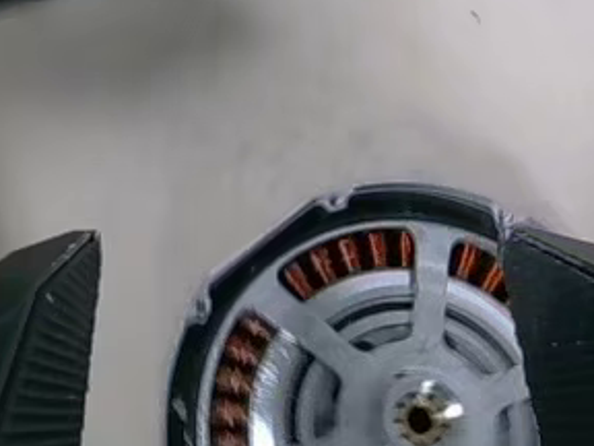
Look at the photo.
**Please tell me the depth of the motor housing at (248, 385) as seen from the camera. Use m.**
around 0.146 m

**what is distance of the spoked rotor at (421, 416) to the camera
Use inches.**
around 5.6 in

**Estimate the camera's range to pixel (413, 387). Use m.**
around 0.144 m

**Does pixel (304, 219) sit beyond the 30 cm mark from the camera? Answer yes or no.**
no

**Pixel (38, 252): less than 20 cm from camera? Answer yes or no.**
yes

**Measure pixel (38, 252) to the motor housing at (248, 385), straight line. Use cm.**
around 6.5 cm

